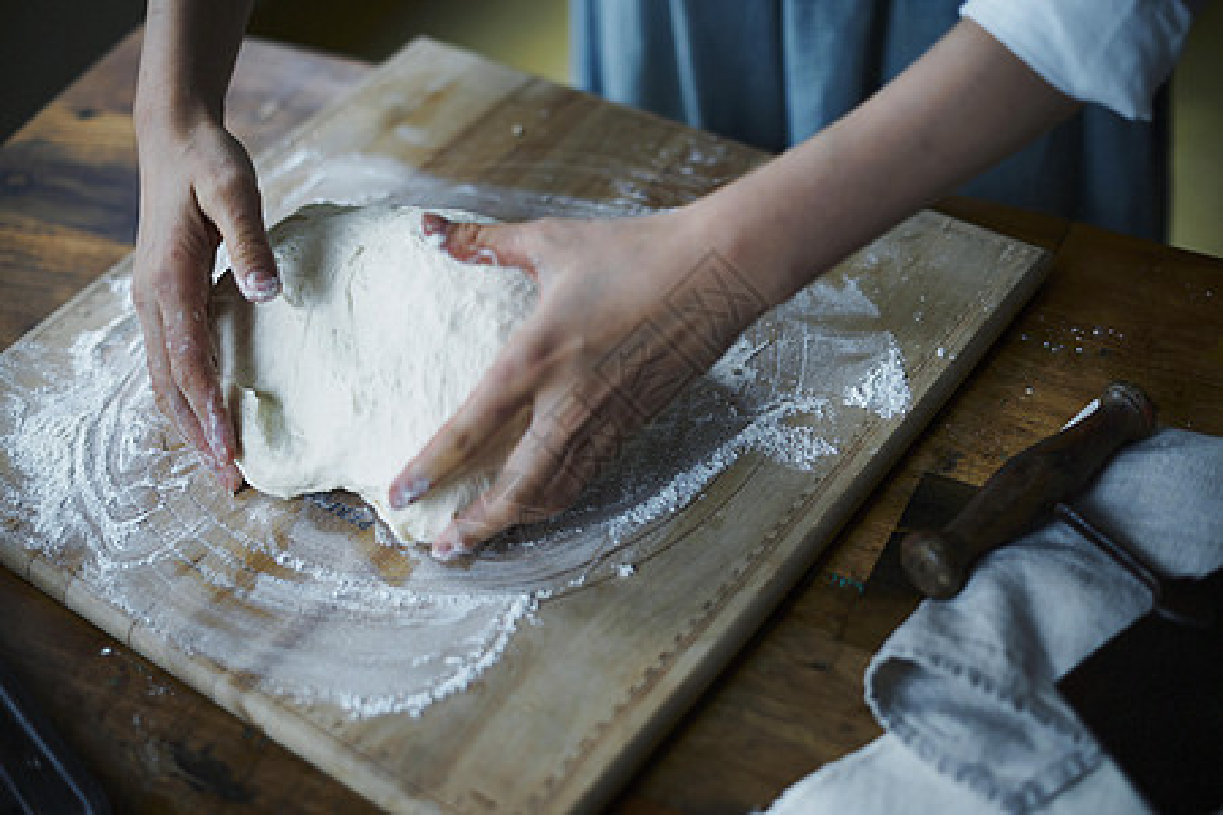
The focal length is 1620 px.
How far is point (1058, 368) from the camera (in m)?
0.852
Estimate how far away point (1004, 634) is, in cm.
69.6
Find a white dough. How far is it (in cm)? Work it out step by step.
Position in the image: (362, 357)
Edge pixels: (300, 493), (419, 210)
Apparent span = sqrt((419 - 300)^2 + (493 - 210)^2) = 307 px
True span: about 15.0 cm
Distance from the camera = focal length * true span / apparent span = 1620 * 15.0 / 307 = 79.2 cm
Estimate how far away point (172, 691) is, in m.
0.745
